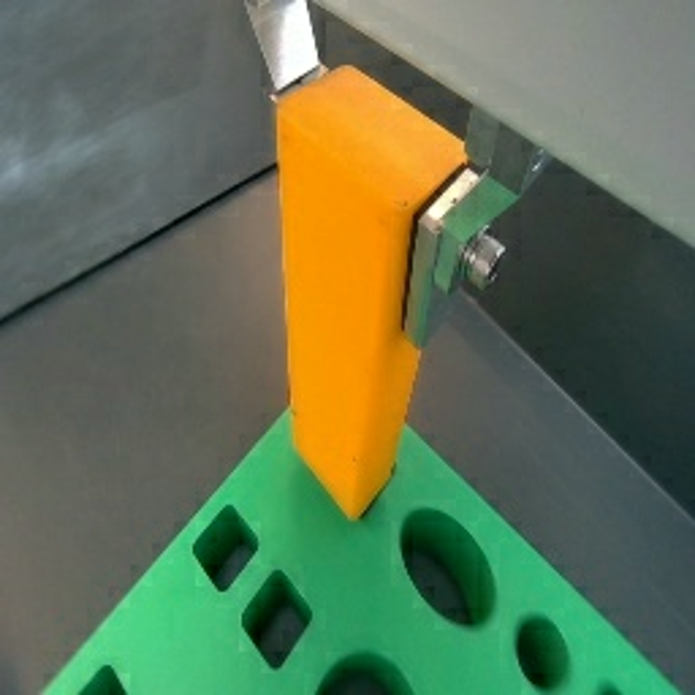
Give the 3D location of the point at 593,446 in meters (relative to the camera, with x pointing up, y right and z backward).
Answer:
(-0.056, 0.190, -0.315)

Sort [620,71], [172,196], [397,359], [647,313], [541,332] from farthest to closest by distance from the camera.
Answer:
[172,196] > [541,332] > [647,313] > [397,359] > [620,71]

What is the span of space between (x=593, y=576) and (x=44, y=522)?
35.7cm

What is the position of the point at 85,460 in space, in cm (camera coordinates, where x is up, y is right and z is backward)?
(-6.0, -17.9, -29.6)

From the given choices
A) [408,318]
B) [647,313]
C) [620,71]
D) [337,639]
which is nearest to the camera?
[620,71]

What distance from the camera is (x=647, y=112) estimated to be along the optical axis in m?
0.06

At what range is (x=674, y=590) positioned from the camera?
26.9 cm

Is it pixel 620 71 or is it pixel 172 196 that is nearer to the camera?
pixel 620 71

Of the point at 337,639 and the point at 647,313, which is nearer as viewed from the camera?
the point at 337,639

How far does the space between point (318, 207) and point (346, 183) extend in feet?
0.05

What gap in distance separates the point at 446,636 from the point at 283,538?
9.0 centimetres

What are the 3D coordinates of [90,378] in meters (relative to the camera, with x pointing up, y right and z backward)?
(-0.018, -0.193, -0.327)

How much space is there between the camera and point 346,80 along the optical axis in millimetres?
129

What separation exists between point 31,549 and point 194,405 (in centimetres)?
11.9

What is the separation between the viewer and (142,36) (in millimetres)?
393

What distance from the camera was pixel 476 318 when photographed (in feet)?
1.21

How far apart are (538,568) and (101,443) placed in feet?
0.95

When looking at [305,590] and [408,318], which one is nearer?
[408,318]

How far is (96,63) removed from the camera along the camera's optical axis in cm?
37.6

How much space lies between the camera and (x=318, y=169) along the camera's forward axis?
118mm

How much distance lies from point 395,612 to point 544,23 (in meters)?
0.20

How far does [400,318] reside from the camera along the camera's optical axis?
134 mm

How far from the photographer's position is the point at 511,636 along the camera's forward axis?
208 millimetres
